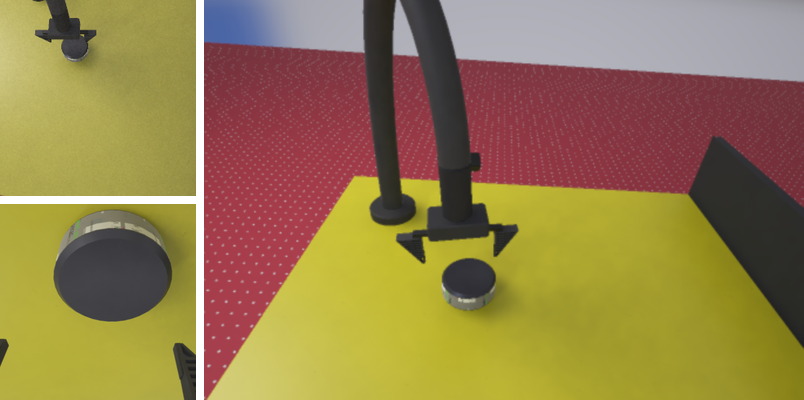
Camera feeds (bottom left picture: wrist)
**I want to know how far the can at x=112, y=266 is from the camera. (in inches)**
5.9

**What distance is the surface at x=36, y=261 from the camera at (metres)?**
0.192

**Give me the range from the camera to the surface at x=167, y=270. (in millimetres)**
153

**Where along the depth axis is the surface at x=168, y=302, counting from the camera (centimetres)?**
22.3

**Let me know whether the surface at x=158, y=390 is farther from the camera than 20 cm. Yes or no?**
Yes.

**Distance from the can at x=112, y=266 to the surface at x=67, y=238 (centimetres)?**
3.4

